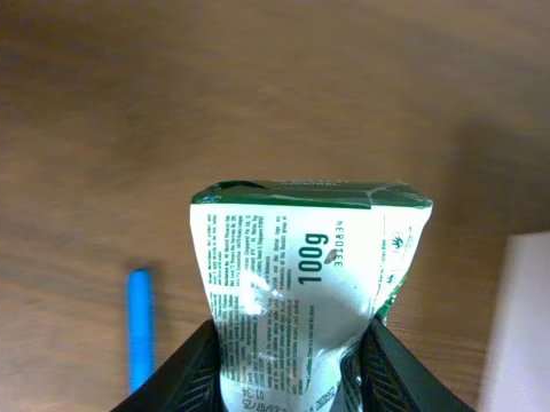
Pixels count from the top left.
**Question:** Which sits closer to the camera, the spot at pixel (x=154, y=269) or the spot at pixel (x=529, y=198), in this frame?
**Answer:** The spot at pixel (x=154, y=269).

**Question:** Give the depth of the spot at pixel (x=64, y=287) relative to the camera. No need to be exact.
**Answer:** 229 mm.

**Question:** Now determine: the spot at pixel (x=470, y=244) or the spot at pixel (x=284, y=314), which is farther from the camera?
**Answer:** The spot at pixel (x=470, y=244).

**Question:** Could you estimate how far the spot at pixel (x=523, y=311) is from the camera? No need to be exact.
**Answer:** 242 mm.

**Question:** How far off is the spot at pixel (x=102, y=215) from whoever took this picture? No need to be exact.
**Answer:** 239 mm.

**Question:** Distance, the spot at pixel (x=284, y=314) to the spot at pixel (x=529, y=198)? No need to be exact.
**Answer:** 279 mm.

